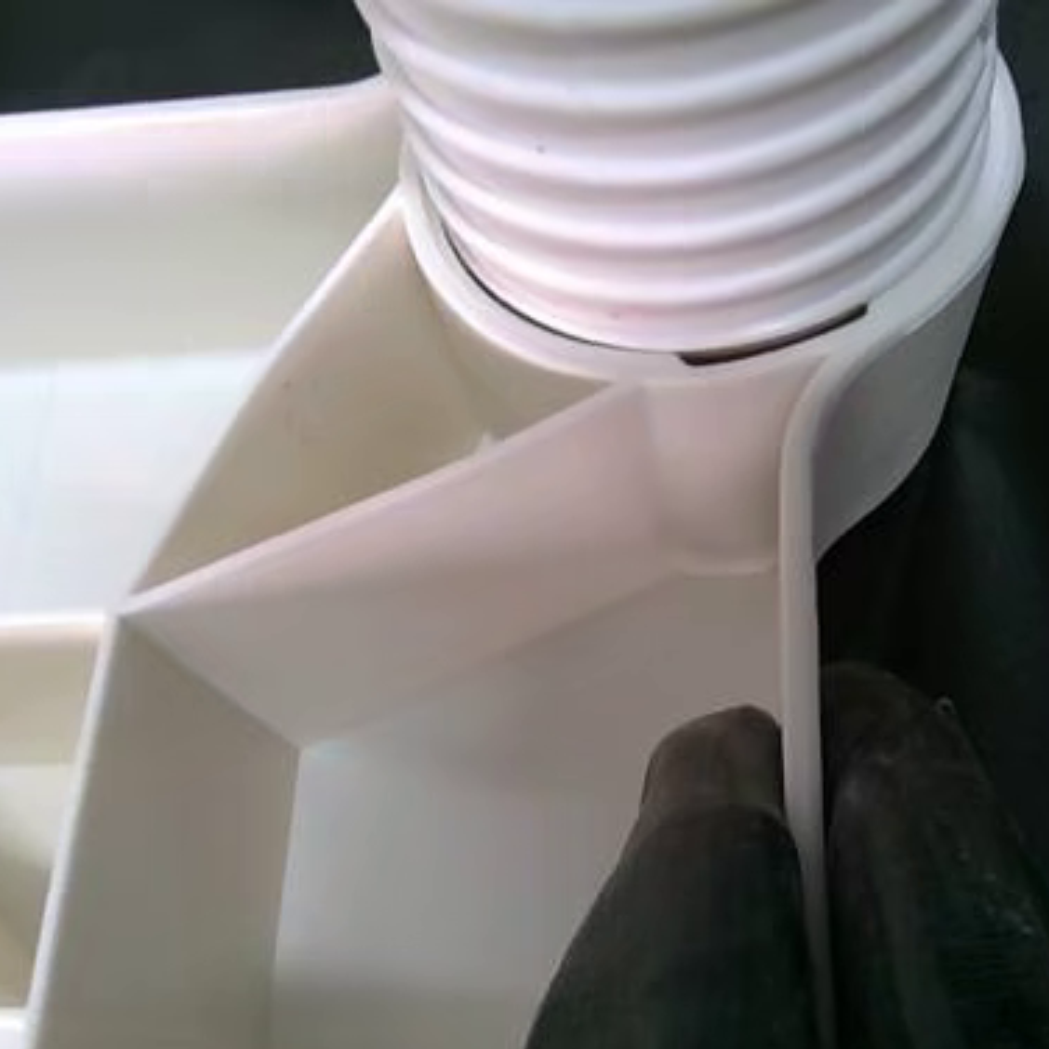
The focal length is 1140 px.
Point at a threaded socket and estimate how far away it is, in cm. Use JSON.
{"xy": [701, 171], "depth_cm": 8.9}
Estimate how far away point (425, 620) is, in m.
0.13
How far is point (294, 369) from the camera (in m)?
0.14
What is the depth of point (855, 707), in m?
0.08
